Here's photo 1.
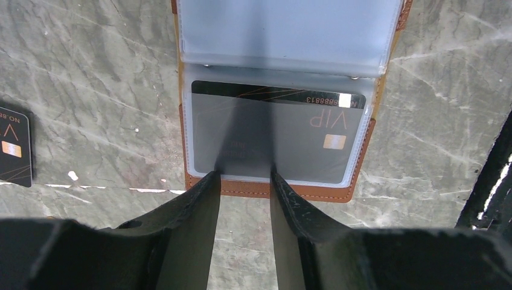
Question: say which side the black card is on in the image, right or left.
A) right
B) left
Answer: B

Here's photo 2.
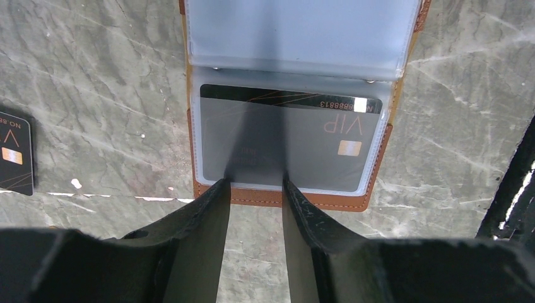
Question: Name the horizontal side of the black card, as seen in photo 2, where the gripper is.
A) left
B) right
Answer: B

